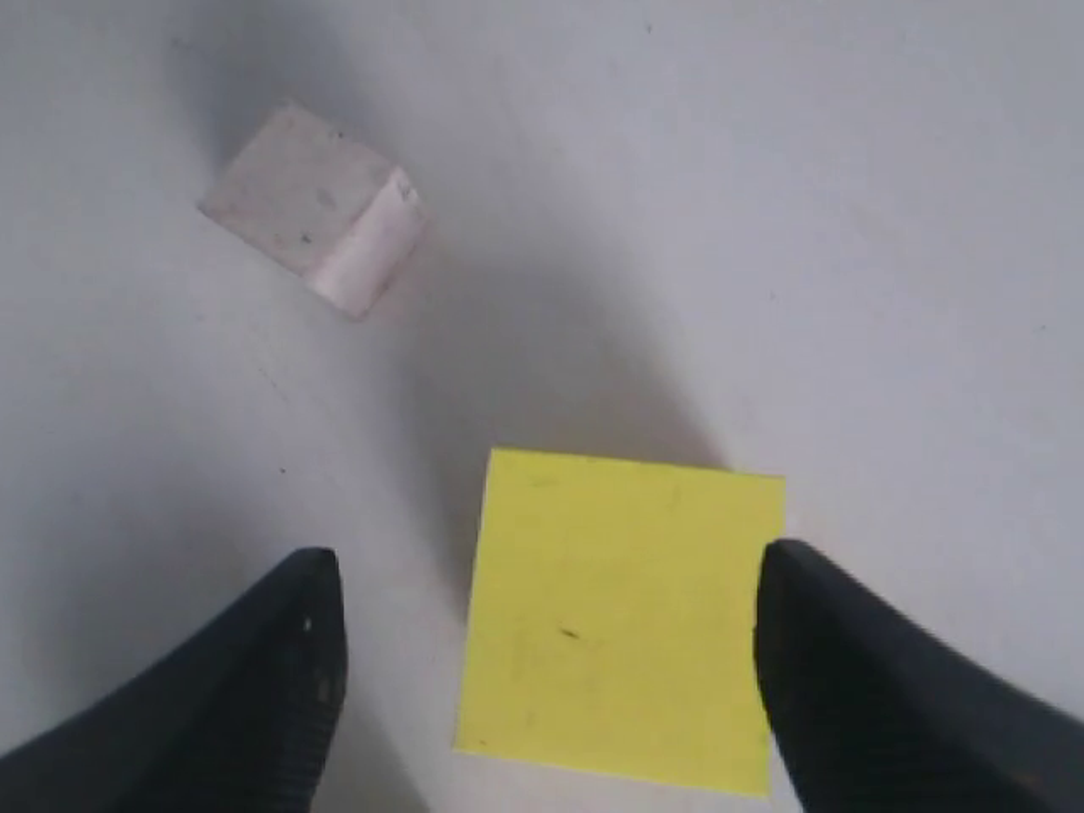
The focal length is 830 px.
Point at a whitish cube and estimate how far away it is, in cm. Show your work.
Position in the image: (314, 205)
Opposite edges: (243, 149), (401, 262)
Apparent size = sqrt((401 - 243)^2 + (262 - 149)^2) = 194 px
Real size ≈ 5.3 cm
Distance from the camera = focal length * real size / apparent size = 830 * 5.3 / 194 = 22.7 cm
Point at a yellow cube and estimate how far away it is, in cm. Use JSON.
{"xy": [620, 617], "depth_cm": 16.7}
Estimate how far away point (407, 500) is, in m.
0.24
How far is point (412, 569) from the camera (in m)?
0.24
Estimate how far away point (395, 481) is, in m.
0.24
